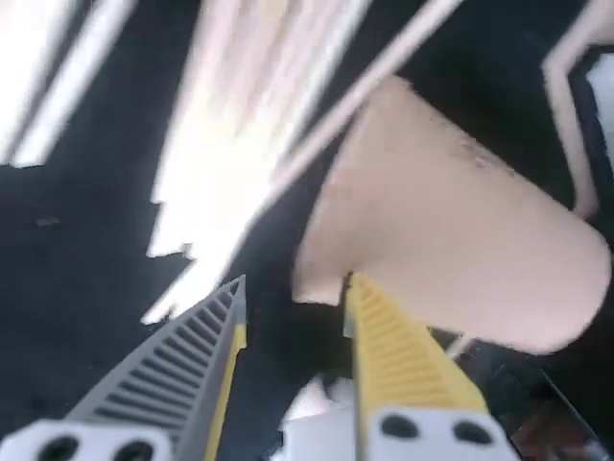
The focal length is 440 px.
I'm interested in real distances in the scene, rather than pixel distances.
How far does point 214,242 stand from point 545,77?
0.149 m

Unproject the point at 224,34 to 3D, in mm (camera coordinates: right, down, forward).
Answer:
(-27, -72, 166)

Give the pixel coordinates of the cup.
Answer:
(451, 250)

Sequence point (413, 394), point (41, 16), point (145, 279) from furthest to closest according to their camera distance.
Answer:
point (145, 279) → point (41, 16) → point (413, 394)

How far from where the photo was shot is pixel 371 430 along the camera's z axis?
7.4cm

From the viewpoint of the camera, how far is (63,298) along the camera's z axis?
20.5 cm

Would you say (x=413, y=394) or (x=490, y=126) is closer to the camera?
(x=413, y=394)

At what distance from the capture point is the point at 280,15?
163mm

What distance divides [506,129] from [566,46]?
36 mm

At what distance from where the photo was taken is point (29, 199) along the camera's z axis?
0.621 ft

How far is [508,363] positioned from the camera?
21.0 cm

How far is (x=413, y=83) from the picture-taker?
0.171 m

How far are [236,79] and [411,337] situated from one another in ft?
0.389

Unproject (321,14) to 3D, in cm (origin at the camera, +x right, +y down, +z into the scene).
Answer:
(1.0, -7.8, 16.3)

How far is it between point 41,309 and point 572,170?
0.800 ft

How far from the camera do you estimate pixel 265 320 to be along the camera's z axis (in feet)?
0.677

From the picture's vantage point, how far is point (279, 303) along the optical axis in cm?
20.3

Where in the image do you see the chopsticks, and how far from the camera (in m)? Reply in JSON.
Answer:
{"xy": [250, 115], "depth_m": 0.175}

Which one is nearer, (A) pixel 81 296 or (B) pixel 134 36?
(B) pixel 134 36
